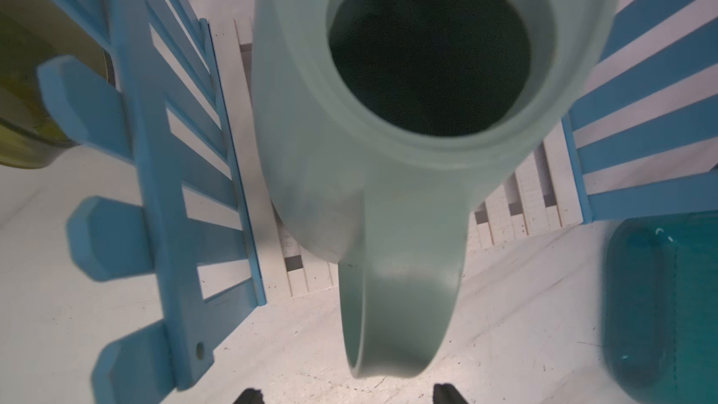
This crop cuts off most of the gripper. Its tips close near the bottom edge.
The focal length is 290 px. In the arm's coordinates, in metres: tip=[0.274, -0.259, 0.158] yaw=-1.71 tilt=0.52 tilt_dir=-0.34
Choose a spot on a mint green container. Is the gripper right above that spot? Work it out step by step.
Mint green container: at (668, 277)
Going straight down, the gripper lands at: (312, 306)
Offset right in the picture ≈ 0.294 m
Offset up in the picture ≈ 0.020 m
Picture right, in the arm's axes = (cos(yaw), sin(yaw)) = (cos(-1.71), sin(-1.71)) = (-0.139, -0.990)
Picture up, in the arm's axes = (-sin(yaw), cos(yaw)) = (0.990, -0.139)
Move = offset right × picture right + offset up × picture up = 0.294 × (-0.139, -0.990) + 0.020 × (0.990, -0.139) = (-0.021, -0.294) m
Goal = tip + move = (0.274, -0.259) + (-0.021, -0.294) = (0.253, -0.553) m
Distance to move = √((-0.021)² + (-0.294)²) = 0.295 m
Lined up (within 0.02 m)? 0.295 ≥ 0.02, so no
